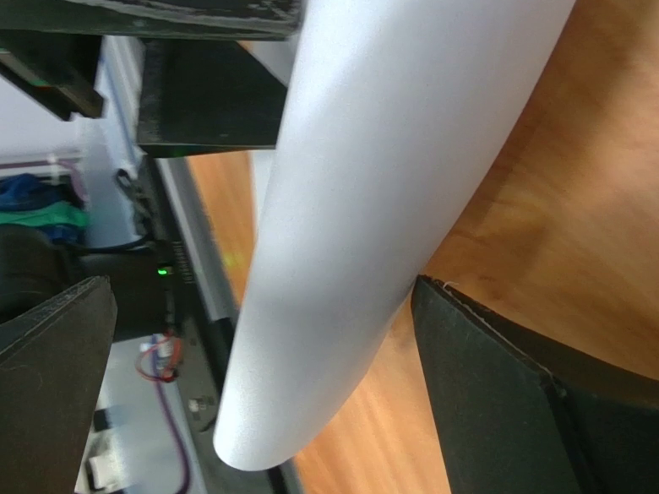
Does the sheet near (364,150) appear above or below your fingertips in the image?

Above.

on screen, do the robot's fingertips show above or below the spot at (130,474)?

Above.

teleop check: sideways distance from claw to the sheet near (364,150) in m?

0.021 metres right.

